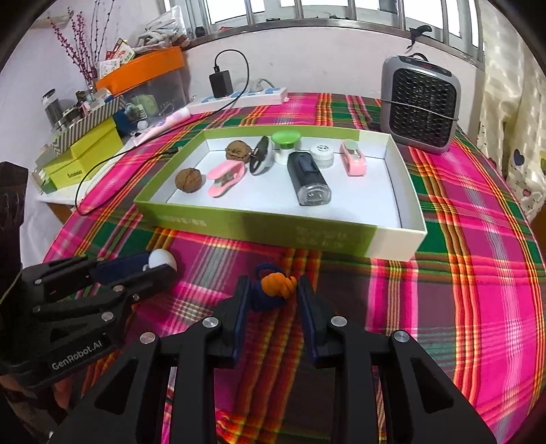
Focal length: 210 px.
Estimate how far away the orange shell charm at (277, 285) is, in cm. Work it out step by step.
Real size: about 1.3 cm
Edge pixels: (276, 296), (280, 273)
Apparent size = sqrt((280 - 276)^2 + (296 - 273)^2) = 23 px
Distance from the camera = focal length * real size / apparent size = 210 * 1.3 / 23 = 11.9 cm
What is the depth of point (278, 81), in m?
0.49
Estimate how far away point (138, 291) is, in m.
0.11
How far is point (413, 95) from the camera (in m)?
0.18
